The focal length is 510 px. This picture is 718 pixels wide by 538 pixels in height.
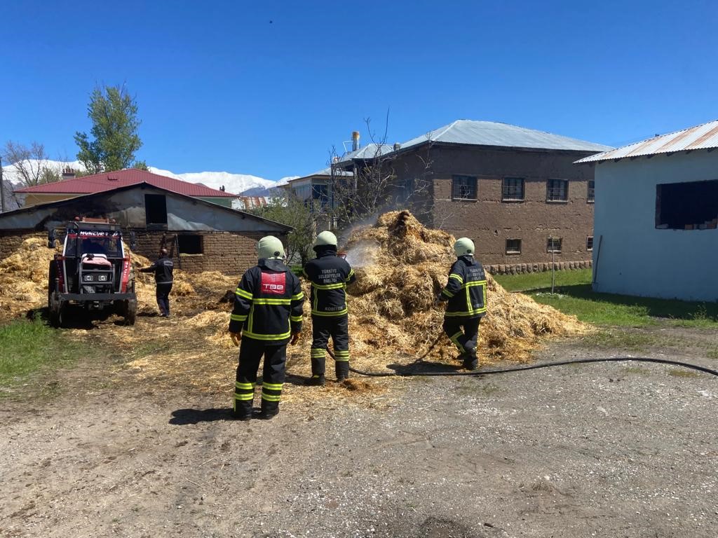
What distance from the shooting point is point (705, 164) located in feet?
46.1

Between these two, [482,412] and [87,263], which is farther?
[87,263]

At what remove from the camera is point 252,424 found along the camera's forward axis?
5.21 metres

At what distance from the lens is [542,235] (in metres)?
24.9

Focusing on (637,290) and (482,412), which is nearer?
(482,412)

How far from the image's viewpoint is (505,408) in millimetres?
5645

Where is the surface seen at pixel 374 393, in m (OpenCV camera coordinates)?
(0.18, 1.52, 6.23)

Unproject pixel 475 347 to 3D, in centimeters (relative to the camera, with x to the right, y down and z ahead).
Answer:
(164, 110, 720)

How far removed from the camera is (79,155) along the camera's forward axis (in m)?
46.2

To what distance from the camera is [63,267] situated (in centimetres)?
1106

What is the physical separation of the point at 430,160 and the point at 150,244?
12.1 meters

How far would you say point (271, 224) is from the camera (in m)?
21.5

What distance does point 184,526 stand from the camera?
134 inches

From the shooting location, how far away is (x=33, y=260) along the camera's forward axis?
55.1 feet

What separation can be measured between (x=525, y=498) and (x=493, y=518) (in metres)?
0.40

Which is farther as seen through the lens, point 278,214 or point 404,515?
point 278,214

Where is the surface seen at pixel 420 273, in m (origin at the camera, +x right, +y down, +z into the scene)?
(1.12, 0.08, 9.34)

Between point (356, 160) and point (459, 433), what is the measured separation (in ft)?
61.0

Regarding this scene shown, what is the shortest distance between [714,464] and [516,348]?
13.0ft

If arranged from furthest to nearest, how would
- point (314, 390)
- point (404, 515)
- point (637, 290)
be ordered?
point (637, 290)
point (314, 390)
point (404, 515)

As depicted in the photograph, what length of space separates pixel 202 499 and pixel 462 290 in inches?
171

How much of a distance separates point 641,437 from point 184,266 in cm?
1852

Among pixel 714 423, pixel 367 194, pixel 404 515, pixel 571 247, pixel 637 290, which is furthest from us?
pixel 571 247
